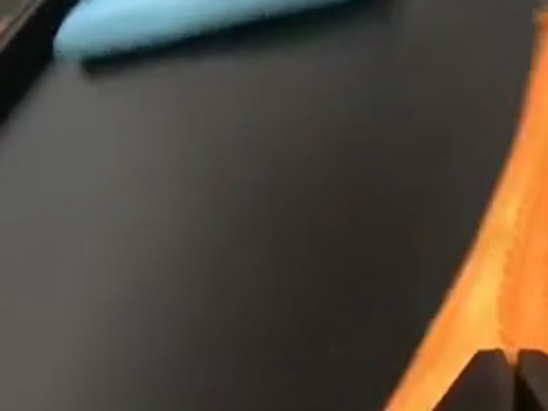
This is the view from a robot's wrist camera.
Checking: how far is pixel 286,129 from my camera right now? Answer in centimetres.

33.2 cm

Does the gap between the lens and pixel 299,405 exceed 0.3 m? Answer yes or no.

no

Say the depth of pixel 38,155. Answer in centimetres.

42.1 cm

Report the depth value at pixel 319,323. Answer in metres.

0.248 m

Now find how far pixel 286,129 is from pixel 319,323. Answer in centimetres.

11.3 cm

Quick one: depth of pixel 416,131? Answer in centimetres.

28.9 cm

